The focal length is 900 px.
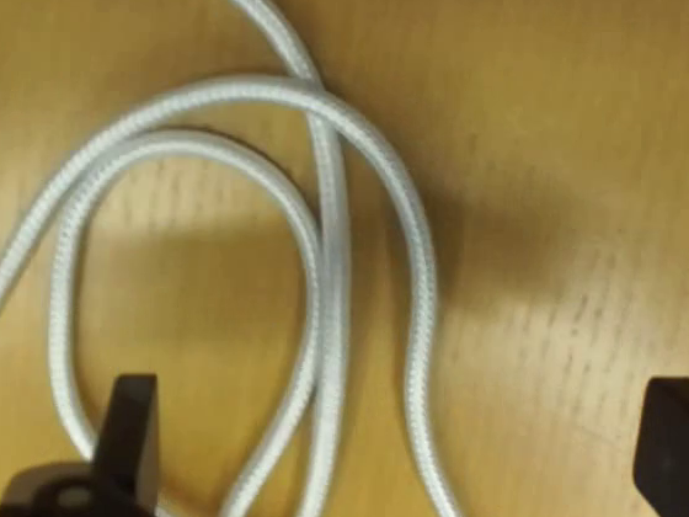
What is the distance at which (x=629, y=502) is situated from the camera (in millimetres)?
233

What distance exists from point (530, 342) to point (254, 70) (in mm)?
92

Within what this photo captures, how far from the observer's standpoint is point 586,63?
0.211 meters

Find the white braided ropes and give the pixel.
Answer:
(229, 89)

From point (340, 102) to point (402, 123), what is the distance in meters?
0.016

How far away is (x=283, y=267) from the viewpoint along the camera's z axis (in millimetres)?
217

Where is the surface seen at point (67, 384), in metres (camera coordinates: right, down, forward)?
(-0.069, 0.031, 0.218)

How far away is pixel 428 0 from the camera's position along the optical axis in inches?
8.11

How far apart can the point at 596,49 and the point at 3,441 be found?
0.172 meters

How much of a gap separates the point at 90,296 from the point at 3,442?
0.154 feet

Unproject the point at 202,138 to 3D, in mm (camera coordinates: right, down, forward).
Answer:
(-33, -28, 207)

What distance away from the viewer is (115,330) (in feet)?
0.720

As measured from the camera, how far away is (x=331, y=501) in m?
0.231

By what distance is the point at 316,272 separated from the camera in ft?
0.714

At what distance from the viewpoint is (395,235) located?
217 mm
